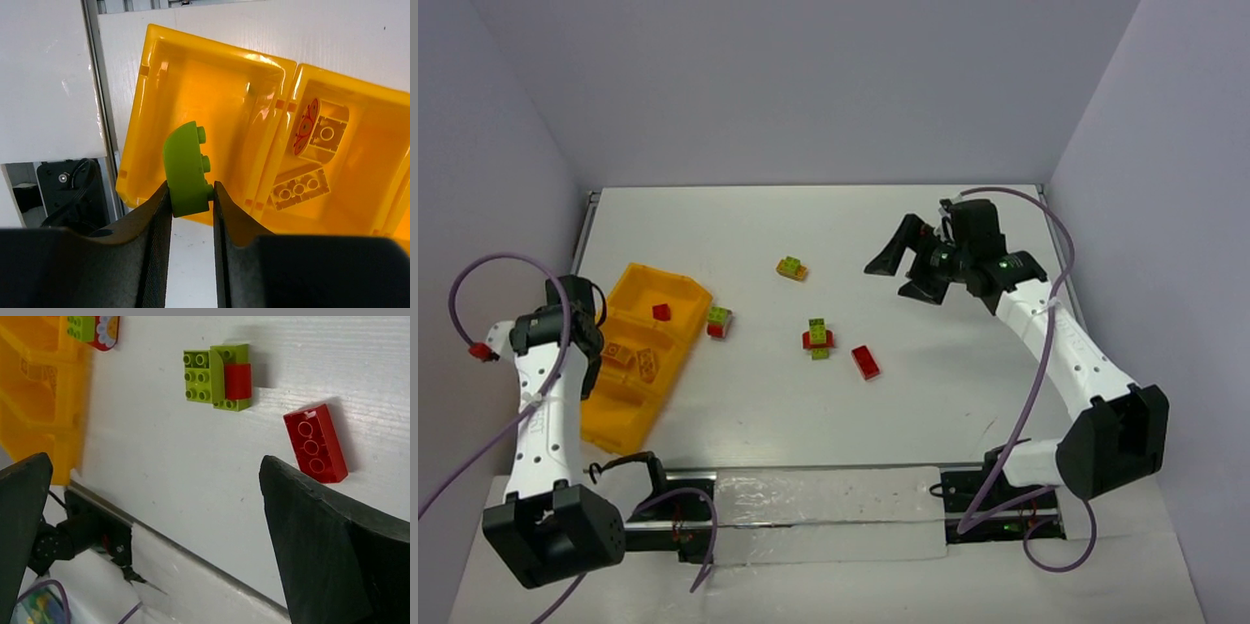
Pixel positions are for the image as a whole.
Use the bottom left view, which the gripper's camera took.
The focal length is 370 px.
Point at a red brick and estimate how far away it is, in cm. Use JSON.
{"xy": [315, 443], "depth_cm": 30.3}
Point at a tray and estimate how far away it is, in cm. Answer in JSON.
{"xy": [33, 372], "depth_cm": 63.1}
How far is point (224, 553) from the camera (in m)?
0.444
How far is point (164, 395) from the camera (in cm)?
45.5
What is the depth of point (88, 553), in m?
0.737
